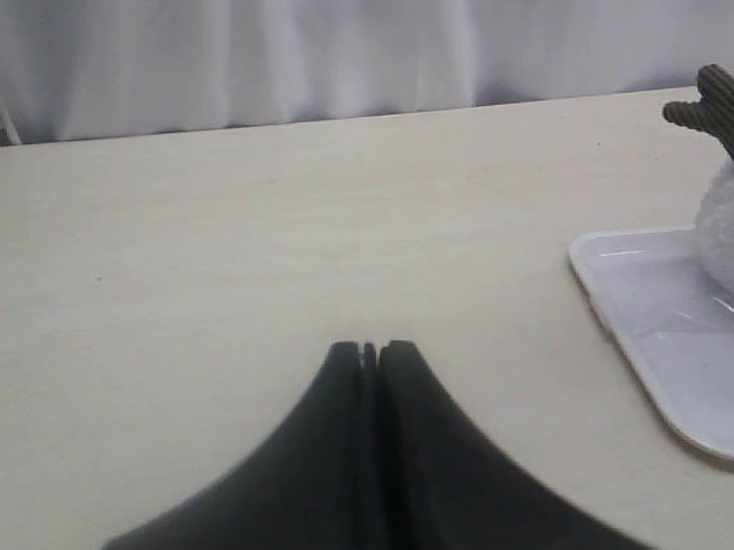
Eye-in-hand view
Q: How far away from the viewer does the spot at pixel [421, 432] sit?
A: Roughly 3.4 inches.
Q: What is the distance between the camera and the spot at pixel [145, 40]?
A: Roughly 23.9 inches.
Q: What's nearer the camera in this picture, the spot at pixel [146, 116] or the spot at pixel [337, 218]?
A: The spot at pixel [337, 218].
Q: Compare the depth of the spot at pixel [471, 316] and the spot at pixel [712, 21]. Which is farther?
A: The spot at pixel [712, 21].
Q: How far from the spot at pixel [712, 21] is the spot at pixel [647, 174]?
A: Roughly 9.9 inches.
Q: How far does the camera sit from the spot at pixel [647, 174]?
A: Roughly 22.5 inches.
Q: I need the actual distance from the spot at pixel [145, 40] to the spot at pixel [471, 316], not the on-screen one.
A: Roughly 15.8 inches.
